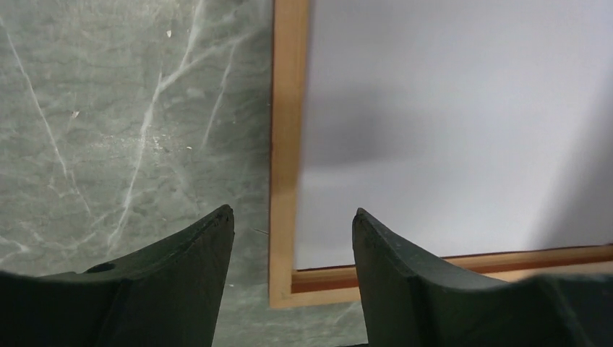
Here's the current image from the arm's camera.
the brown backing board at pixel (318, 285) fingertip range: 10 centimetres.
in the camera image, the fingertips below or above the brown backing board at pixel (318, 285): Above.
